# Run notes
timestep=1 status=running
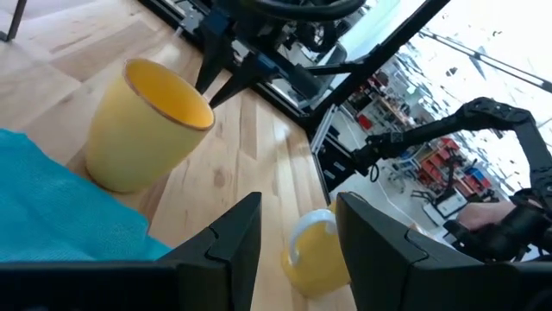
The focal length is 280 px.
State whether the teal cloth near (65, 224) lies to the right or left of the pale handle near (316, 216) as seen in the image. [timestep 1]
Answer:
Left.
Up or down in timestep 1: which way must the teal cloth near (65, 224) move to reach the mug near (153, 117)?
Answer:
Up.
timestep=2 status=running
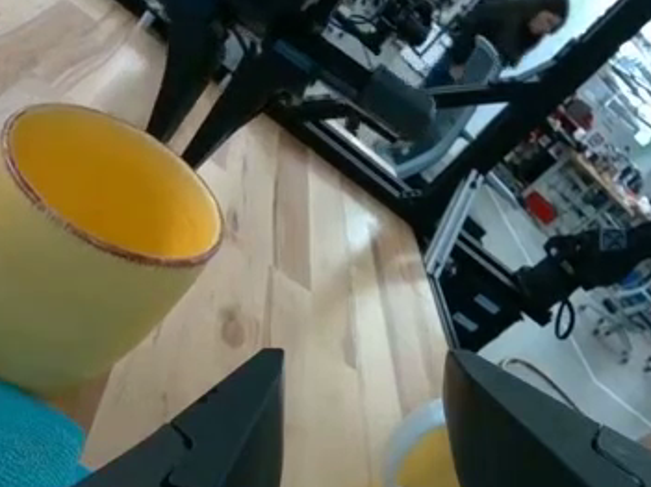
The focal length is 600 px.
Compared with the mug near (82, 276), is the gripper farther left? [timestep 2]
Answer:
No.
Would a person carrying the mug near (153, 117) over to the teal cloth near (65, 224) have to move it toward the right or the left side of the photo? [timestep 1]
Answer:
Left.
